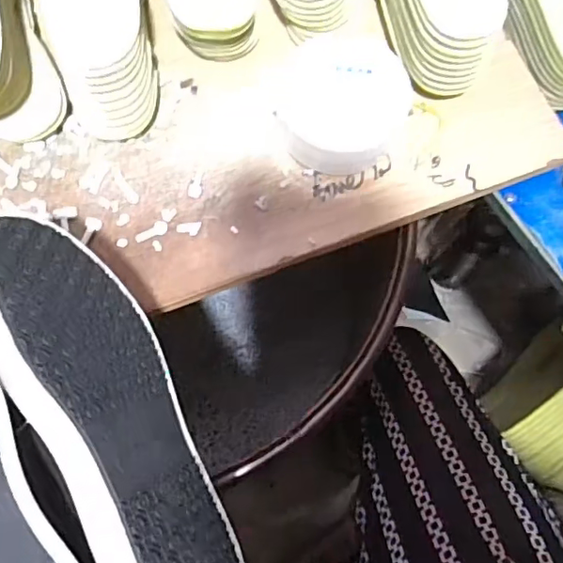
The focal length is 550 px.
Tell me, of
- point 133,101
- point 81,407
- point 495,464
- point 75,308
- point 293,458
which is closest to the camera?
point 81,407

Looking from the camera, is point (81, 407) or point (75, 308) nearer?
point (81, 407)

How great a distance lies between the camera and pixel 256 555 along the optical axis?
2.985ft

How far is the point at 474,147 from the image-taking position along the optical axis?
17.99 inches

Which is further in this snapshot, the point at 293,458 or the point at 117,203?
the point at 293,458

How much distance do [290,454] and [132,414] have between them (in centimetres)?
67.8

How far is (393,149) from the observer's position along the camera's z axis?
0.452 metres

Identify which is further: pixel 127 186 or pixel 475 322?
pixel 475 322

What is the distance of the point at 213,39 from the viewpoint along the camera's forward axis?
0.424 m

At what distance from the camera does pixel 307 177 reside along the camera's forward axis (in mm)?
449

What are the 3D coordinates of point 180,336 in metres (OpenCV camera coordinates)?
(-0.158, 0.086, 0.863)

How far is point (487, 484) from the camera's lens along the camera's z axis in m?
0.456

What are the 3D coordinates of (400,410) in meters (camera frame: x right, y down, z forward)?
(0.111, 0.119, 0.514)

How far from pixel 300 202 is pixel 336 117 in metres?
0.084

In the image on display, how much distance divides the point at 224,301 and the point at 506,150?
55.1 centimetres

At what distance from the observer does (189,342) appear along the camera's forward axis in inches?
34.08

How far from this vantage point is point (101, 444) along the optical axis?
0.272 metres

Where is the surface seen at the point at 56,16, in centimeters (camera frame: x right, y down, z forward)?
(-17.7, -20.9, 41.8)

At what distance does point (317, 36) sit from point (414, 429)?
14.29 inches

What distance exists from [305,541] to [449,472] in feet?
1.672

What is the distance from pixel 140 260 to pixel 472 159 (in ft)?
0.941

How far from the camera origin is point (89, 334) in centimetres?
29.7

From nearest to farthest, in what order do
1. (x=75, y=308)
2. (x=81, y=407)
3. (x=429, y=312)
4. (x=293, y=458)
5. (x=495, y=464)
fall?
(x=81, y=407), (x=75, y=308), (x=495, y=464), (x=293, y=458), (x=429, y=312)
